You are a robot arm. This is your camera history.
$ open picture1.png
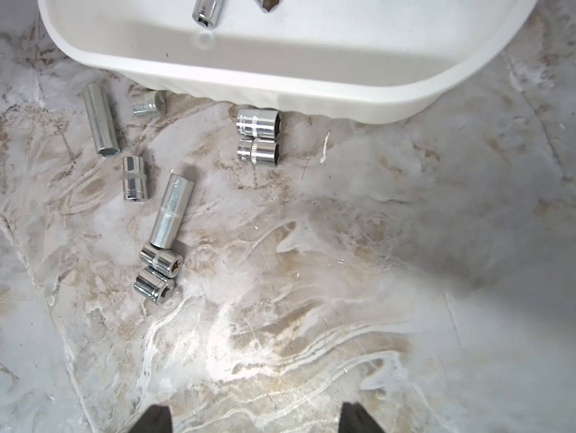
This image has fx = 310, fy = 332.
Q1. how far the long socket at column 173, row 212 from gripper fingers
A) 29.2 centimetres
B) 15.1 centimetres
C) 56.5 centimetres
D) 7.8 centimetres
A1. B) 15.1 centimetres

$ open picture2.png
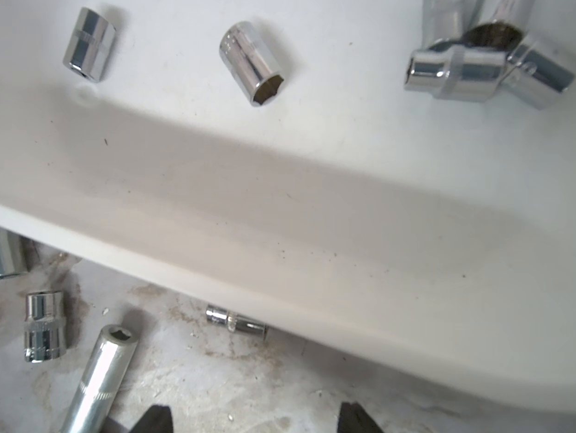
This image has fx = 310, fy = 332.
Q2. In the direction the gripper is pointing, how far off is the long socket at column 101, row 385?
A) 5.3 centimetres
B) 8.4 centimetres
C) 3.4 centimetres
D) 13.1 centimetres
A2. C) 3.4 centimetres

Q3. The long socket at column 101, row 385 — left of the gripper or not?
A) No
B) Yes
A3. B) Yes

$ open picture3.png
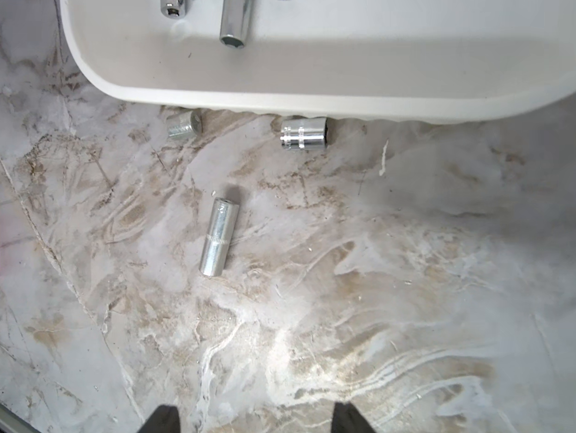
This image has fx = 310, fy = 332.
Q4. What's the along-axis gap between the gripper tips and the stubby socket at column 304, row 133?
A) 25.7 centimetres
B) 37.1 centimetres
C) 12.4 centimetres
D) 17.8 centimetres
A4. C) 12.4 centimetres

